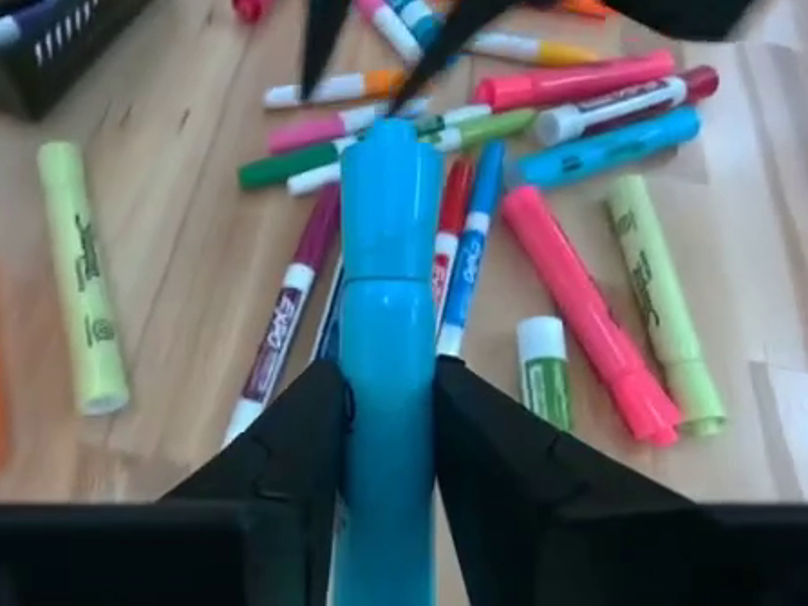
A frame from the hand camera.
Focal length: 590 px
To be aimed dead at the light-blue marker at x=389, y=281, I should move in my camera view up.
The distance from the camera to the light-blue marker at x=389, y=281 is 96 millimeters.
